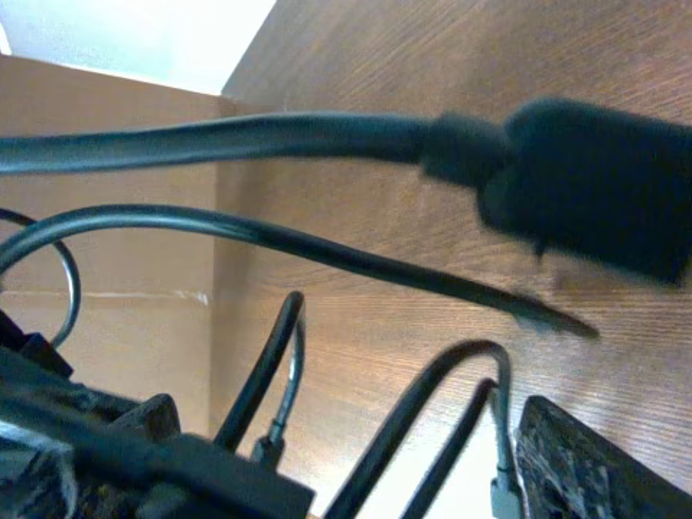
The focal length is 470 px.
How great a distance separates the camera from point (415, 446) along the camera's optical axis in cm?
33.5

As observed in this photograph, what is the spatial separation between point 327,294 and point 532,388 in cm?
25.3

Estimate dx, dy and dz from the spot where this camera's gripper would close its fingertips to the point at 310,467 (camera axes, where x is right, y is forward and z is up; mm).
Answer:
(-37, 392, -182)

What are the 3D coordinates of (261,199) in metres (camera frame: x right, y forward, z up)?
(-0.122, 0.682, 0.087)

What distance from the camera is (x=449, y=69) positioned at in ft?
1.07

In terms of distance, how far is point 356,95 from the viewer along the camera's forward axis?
17.42 inches

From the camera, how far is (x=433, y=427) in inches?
12.60

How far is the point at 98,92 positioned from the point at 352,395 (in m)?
0.78

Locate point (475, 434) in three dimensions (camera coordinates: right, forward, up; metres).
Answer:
(0.079, 0.286, -0.107)

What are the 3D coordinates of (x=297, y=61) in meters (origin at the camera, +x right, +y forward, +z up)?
(-0.061, 0.587, 0.249)

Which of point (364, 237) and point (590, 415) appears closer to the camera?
point (590, 415)

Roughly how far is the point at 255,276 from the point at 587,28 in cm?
53.4

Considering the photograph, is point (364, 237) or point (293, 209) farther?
point (293, 209)

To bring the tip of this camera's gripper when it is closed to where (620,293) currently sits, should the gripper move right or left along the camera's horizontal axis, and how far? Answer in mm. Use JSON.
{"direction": "right", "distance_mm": 124}

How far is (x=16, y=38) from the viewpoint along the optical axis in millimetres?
776

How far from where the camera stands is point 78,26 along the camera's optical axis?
74.4 centimetres

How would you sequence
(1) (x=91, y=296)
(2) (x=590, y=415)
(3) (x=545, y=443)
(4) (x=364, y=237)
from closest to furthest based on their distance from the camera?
(3) (x=545, y=443) < (2) (x=590, y=415) < (4) (x=364, y=237) < (1) (x=91, y=296)

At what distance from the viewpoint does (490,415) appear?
0.27m

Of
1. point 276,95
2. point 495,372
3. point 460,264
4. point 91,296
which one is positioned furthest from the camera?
point 91,296

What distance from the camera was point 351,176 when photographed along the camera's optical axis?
0.45 metres

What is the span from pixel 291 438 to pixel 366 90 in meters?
0.38

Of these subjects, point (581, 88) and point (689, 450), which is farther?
point (581, 88)

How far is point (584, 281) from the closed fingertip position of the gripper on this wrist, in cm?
17.7

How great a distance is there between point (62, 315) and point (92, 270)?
0.09 metres

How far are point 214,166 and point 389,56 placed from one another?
63.9 cm

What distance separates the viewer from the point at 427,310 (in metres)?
0.33

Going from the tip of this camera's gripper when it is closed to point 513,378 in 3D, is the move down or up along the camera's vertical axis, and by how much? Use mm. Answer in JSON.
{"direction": "down", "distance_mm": 32}
